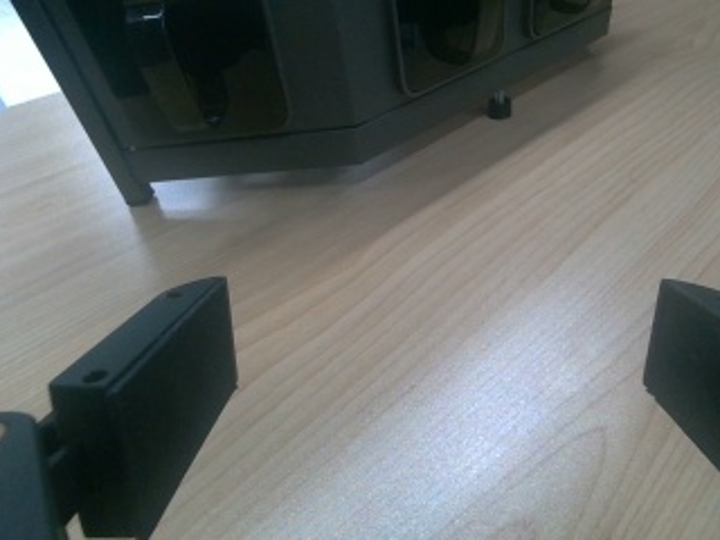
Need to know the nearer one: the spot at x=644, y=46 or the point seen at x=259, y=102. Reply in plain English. That's the point seen at x=259, y=102.
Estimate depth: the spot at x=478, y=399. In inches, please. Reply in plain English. That's 6.0 inches.
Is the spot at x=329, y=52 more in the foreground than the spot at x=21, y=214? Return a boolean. True
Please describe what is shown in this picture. The picture shows a light wood-grain surface with a dark, angular cabinet-like object with glossy panels standing at the top, and two black gripper fingers visible at the left and right edges.
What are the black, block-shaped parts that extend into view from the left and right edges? They appear to be the fingers of the gripper.
